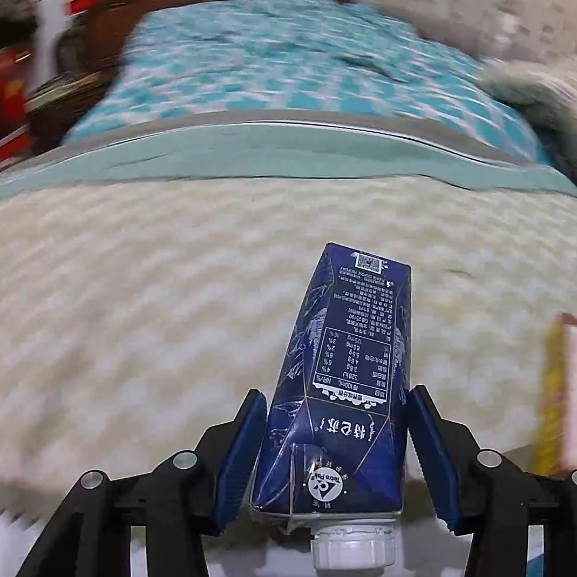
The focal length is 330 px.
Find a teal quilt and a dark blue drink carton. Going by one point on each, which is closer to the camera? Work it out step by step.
Teal quilt: at (293, 73), depth: about 60.6 cm
Dark blue drink carton: at (347, 381), depth: about 10.6 cm
Comparison: 10.6 < 60.6
Closer to the camera: dark blue drink carton
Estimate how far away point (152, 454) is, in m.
0.12
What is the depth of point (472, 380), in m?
0.17
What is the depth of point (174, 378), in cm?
15.1
